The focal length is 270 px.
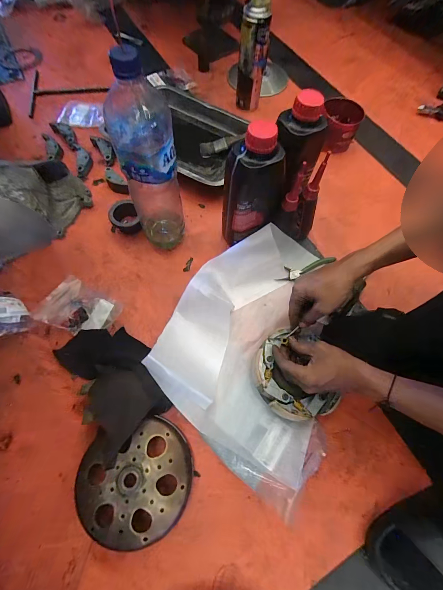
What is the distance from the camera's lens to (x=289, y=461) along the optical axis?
0.387m

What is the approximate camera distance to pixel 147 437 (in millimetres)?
380

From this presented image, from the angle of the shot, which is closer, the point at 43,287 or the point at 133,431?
the point at 133,431

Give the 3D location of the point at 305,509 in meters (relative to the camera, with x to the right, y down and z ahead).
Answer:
(0.122, 0.314, 0.395)

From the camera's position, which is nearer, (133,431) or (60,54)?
(133,431)

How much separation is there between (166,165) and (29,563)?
1.855ft

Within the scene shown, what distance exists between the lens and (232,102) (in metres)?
0.780

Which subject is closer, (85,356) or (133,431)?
(133,431)

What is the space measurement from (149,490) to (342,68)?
1208mm

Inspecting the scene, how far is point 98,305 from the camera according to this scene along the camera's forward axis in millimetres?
492

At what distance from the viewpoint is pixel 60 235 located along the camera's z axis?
0.567 meters

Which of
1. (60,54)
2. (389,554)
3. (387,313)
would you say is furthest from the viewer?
(60,54)

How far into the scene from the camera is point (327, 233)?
0.617 m

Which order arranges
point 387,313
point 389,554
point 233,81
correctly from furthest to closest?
point 233,81 > point 387,313 > point 389,554

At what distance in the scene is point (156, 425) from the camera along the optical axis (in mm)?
392

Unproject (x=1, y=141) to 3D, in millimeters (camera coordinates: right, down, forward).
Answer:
(-603, -420, 740)

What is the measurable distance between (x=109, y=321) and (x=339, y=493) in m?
0.455

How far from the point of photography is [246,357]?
0.468m

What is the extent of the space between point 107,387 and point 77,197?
42.3 centimetres

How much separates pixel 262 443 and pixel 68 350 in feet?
1.141

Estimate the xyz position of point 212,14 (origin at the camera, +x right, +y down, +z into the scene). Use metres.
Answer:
(-0.029, -0.963, 0.928)

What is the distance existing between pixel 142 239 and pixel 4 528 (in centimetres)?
49.1

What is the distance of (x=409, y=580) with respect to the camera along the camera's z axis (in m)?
0.344
